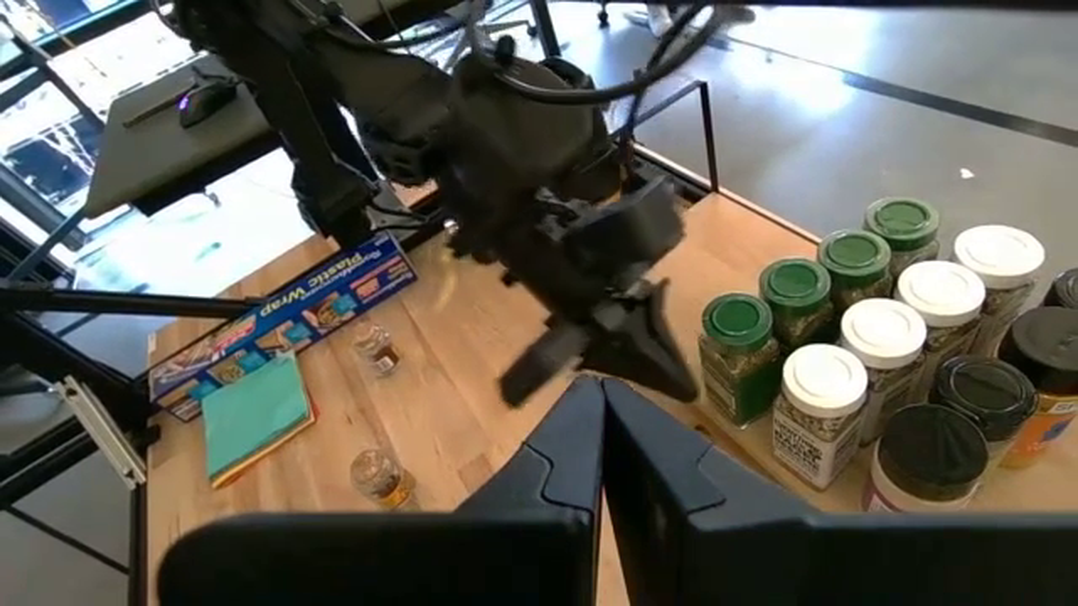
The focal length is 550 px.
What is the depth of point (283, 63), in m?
0.507
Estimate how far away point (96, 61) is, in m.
2.791
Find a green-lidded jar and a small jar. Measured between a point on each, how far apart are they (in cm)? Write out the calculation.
Green-lidded jar: pixel (738, 345), depth ≈ 35.0 cm
Small jar: pixel (885, 330), depth ≈ 32.4 cm
Offset across the image ≈ 8.0 cm
Depth offset = 35.0 - 32.4 = 2.6 cm
Total distance = √(offset across the image² + depth offset²) = √(8.0² + 2.6²) = 8.4 cm
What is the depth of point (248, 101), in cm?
100.2
